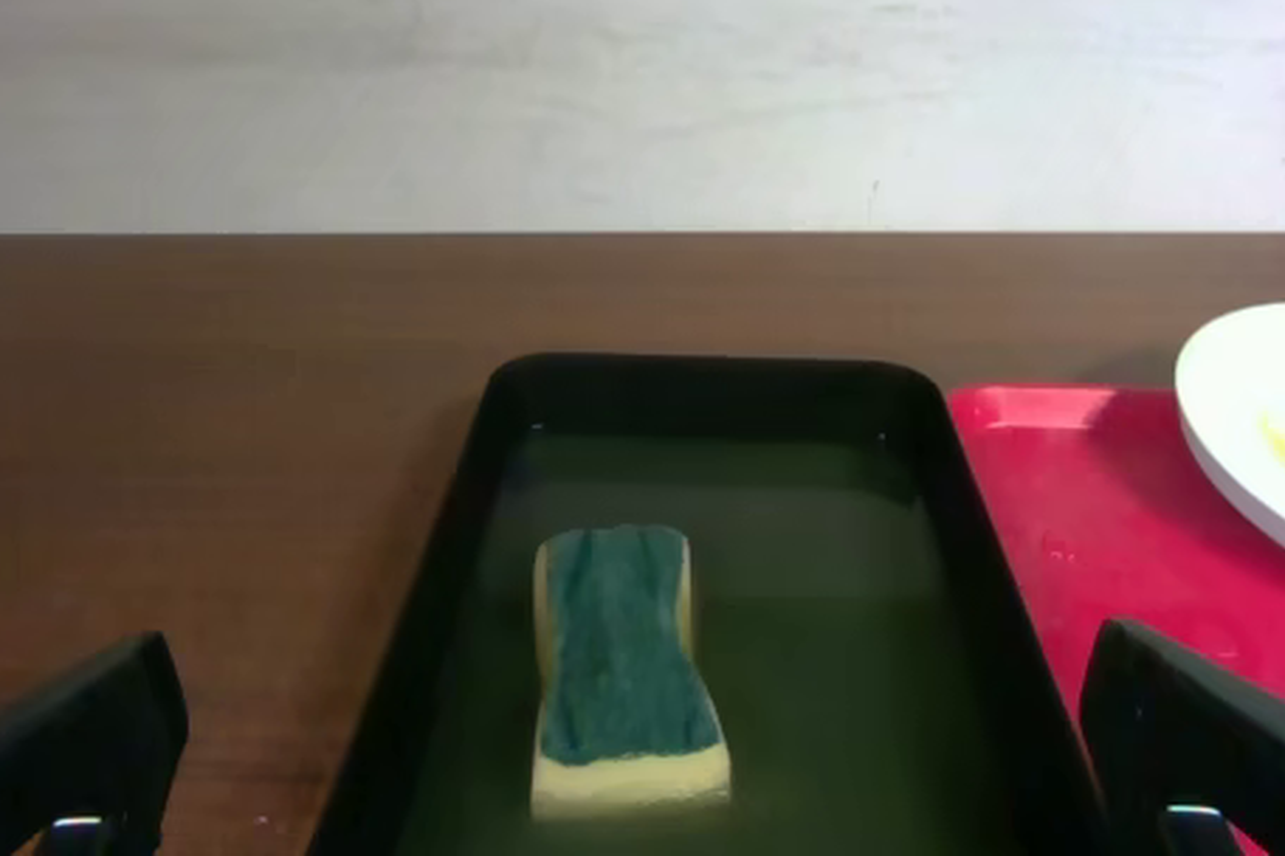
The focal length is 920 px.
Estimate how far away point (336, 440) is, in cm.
41.1
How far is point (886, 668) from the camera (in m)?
0.297
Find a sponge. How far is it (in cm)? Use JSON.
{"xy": [632, 756], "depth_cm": 24.2}
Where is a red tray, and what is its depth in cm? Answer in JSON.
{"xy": [1128, 542], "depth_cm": 35.2}
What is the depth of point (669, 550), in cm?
30.9
